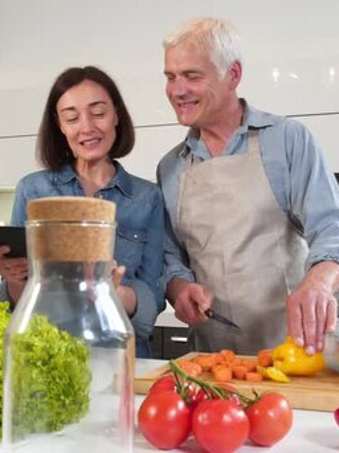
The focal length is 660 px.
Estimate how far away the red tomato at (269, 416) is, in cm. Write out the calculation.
Edges: (270, 391), (270, 447)
Physical size ≈ 6.5 cm
Size in pixels = 447 - 391 = 56 px
Depth = focal length · physical size / size in pixels = 660 · 6.5 / 56 = 76.6 cm
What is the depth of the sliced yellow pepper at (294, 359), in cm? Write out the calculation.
Edges: (273, 349), (321, 371)
Physical size ≈ 9.4 cm
Size in pixels = √((321 - 273)² + (371 - 349)²) = 53 px
Depth = focal length · physical size / size in pixels = 660 · 9.4 / 53 = 117.1 cm
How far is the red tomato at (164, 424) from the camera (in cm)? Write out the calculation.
Edges: (164, 391), (164, 450)
Physical size ≈ 6.9 cm
Size in pixels = 450 - 391 = 59 px
Depth = focal length · physical size / size in pixels = 660 · 6.9 / 59 = 77.2 cm
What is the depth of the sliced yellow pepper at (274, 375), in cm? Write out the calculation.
Edges: (259, 368), (290, 381)
Physical size ≈ 5.7 cm
Size in pixels = √((290 - 259)² + (381 - 368)²) = 34 px
Depth = focal length · physical size / size in pixels = 660 · 5.7 / 34 = 110.6 cm
